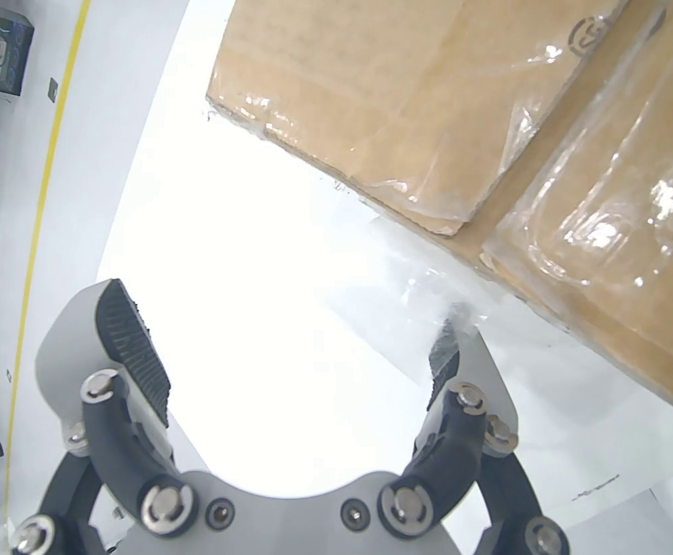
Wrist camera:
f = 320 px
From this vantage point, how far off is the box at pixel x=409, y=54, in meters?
Around 0.093 m.
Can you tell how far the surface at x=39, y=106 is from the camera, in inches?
It's 67.0 in away.
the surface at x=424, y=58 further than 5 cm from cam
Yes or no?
Yes
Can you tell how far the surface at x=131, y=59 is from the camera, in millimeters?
Roughly 1277 mm.
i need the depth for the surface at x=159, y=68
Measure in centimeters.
Its depth is about 120.1 cm.
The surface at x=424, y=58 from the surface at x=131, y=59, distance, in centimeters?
It's about 175.3 cm.
